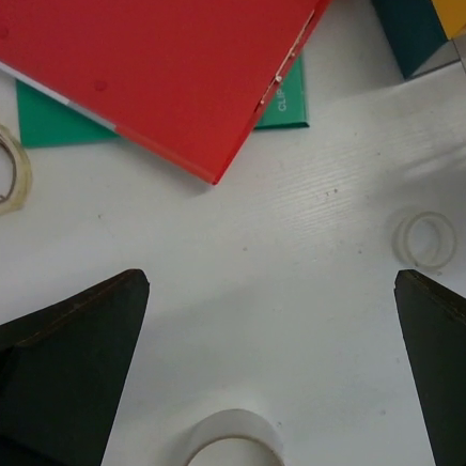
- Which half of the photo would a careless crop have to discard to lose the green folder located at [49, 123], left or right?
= left
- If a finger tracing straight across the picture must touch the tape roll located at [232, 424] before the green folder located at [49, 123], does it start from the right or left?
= right
